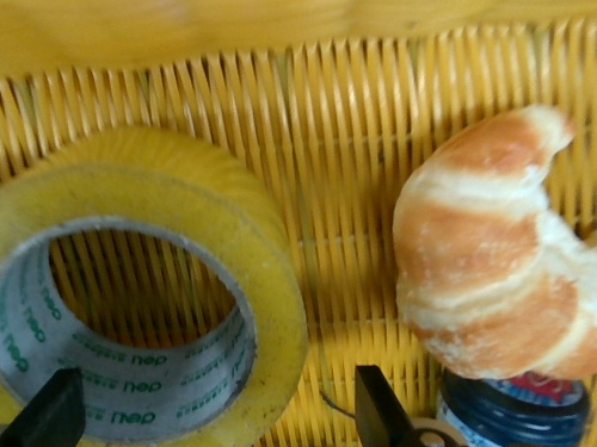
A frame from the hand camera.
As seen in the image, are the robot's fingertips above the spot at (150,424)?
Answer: Yes.
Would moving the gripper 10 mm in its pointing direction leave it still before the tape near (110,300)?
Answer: Yes.
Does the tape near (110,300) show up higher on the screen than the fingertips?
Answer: Yes.
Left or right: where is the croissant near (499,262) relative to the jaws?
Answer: Right.
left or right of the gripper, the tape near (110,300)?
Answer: Left.
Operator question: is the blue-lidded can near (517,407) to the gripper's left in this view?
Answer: No.
